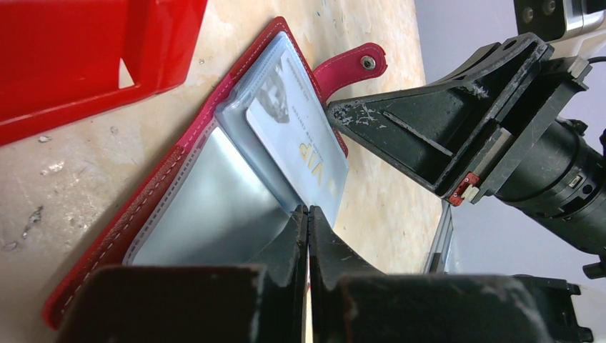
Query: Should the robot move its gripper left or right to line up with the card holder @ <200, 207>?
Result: Left
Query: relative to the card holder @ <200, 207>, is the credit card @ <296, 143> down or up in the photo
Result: Up
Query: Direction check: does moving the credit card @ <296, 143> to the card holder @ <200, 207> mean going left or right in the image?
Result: Left
